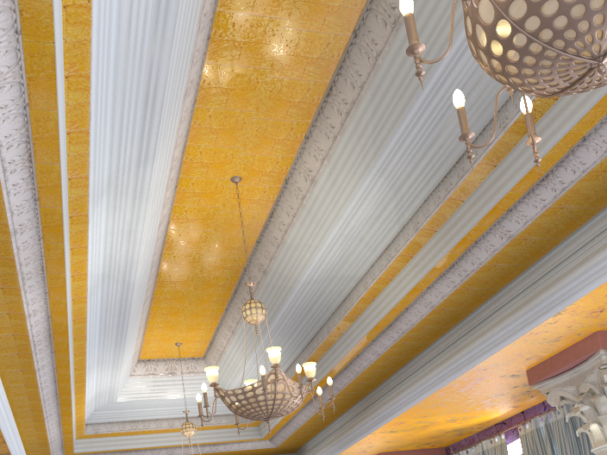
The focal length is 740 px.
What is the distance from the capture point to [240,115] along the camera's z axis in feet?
19.3

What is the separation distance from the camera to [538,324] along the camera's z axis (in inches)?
224

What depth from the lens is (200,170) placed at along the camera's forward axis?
642 centimetres

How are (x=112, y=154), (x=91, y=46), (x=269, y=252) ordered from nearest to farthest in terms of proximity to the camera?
(x=91, y=46) → (x=112, y=154) → (x=269, y=252)

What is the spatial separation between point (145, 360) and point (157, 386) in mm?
413

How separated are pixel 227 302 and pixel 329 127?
3509mm

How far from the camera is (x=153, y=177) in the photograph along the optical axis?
5562 mm

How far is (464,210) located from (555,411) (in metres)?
3.54

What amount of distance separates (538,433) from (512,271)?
9.60 feet

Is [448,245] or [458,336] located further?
[458,336]

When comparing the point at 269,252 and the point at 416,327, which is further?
the point at 269,252

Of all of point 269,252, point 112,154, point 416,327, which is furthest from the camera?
point 269,252

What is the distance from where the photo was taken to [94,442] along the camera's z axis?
10389mm

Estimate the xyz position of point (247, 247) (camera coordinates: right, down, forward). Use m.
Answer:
(-0.56, 0.21, 7.73)

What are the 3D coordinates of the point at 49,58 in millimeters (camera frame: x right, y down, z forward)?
(-1077, -675, 3565)

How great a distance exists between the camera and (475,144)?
5255 millimetres

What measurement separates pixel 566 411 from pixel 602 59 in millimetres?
6154

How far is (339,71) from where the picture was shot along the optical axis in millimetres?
5567

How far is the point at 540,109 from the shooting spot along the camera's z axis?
4766 mm

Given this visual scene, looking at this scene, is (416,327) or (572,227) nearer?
(572,227)

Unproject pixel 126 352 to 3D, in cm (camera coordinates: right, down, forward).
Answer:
(-207, 142, 868)

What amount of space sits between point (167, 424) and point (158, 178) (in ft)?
19.4

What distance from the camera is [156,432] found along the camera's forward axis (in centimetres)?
1063
